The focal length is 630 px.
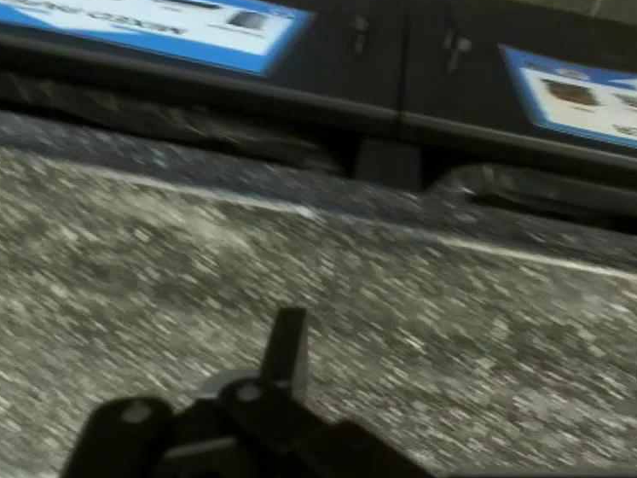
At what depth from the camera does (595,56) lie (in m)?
0.65

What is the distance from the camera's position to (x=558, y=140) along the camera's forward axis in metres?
0.41

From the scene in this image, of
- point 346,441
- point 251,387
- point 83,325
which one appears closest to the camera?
point 346,441

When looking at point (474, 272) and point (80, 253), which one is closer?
point (474, 272)

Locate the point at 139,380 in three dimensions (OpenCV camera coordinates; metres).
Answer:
(-0.085, 0.067, 0.304)

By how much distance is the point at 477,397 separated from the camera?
0.28 metres

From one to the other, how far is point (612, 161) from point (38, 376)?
0.36 m

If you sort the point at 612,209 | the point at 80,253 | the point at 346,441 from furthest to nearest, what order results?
the point at 612,209 > the point at 80,253 > the point at 346,441

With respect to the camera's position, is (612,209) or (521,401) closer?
(521,401)

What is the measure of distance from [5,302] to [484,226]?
8.42 inches

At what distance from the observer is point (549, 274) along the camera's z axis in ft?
0.80

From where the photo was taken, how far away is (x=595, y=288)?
246mm

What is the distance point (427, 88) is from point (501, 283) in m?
0.24

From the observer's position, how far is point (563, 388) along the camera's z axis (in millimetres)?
274

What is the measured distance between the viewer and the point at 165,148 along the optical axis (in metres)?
0.27

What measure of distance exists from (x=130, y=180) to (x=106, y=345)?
0.09 meters

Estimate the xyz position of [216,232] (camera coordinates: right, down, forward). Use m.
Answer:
(-0.041, -0.003, 0.256)

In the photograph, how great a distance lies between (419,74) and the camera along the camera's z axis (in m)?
0.48

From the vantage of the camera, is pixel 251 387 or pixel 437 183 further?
pixel 437 183

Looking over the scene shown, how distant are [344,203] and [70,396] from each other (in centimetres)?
17.3

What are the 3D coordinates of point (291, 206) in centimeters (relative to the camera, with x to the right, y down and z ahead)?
(-1.0, -1.3, 24.7)

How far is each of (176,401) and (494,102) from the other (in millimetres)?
305

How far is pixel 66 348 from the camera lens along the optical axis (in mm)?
299
